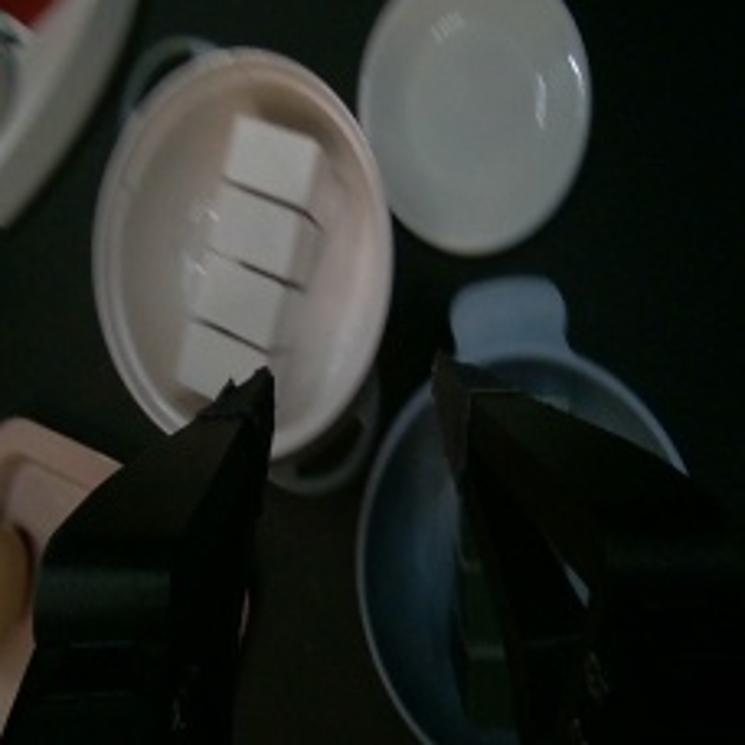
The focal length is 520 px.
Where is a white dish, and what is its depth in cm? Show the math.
Position in the image: (475, 89)
Edges: (361, 102), (589, 102)
Span in the image = 589 - 361 = 228 px
Actual span: about 10.7 cm
Distance from the camera = focal length * actual span / span in the image = 520 * 10.7 / 228 = 24.4 cm
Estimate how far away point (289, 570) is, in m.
0.255
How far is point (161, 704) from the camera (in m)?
0.073
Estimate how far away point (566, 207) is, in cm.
24.1
